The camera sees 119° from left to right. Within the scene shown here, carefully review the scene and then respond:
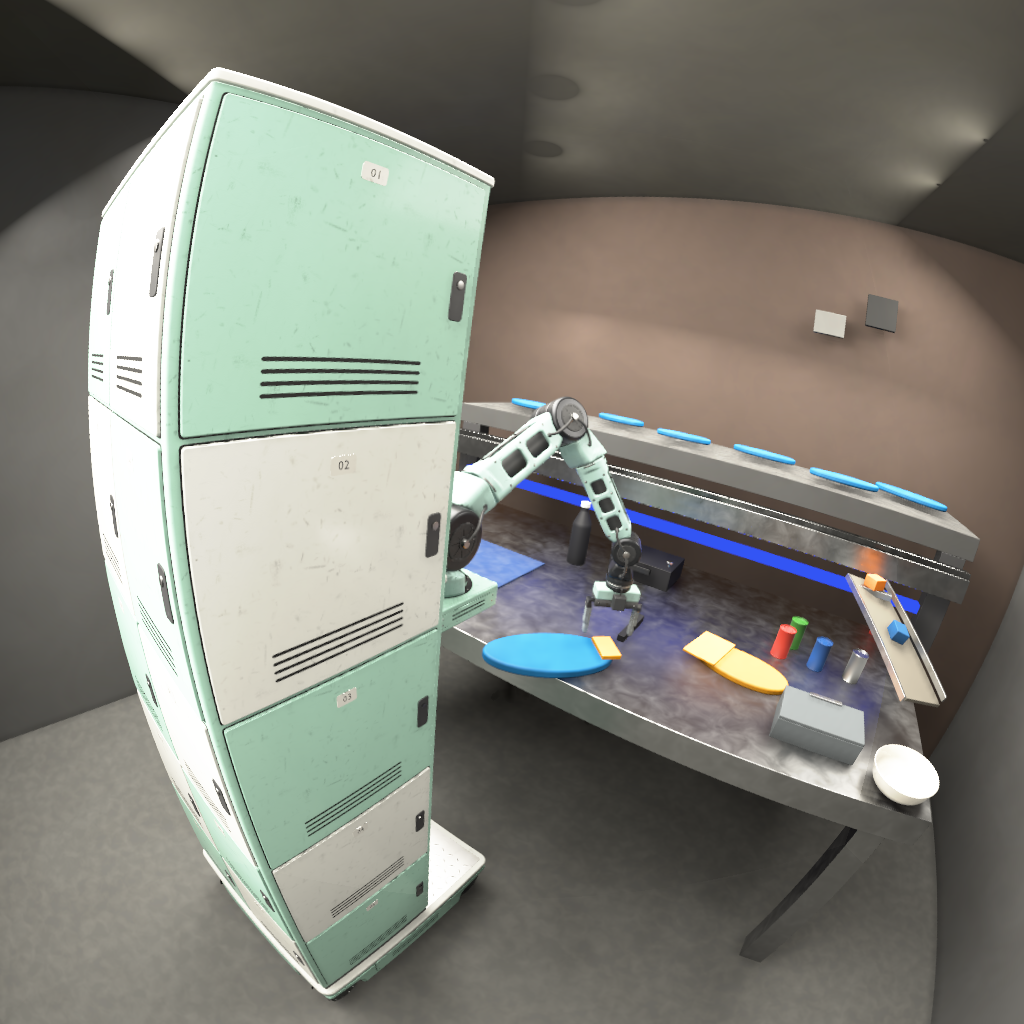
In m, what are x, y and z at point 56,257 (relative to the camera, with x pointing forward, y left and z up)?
(0.993, 1.546, 0.864)

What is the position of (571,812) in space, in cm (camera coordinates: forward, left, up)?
(156.0, -21.7, -109.7)

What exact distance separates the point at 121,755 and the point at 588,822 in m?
1.811

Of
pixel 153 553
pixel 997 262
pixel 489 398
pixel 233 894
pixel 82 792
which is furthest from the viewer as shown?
pixel 489 398

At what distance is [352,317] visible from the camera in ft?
1.427

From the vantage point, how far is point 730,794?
1.652m

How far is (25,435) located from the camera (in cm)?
109.4

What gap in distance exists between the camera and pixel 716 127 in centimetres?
122.9

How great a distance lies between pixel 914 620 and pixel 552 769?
1472 mm

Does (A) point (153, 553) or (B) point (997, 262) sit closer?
(A) point (153, 553)

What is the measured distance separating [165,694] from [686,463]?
5.351 feet

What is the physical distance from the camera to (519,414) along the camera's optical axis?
2.027 metres

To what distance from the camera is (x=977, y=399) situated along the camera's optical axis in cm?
139.8

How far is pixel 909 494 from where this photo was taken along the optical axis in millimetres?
1401

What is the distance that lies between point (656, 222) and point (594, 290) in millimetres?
493

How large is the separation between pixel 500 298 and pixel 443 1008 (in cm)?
316.5

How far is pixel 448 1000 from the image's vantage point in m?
0.828

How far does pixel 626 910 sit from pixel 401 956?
0.696m

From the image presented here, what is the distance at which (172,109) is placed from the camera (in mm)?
1082

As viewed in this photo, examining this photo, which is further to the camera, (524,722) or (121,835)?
(524,722)

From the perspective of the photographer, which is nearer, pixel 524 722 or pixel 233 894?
pixel 233 894

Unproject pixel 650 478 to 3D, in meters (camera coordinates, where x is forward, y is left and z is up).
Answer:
(1.650, -0.477, 0.115)

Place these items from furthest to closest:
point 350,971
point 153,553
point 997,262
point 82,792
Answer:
point 997,262, point 82,792, point 350,971, point 153,553
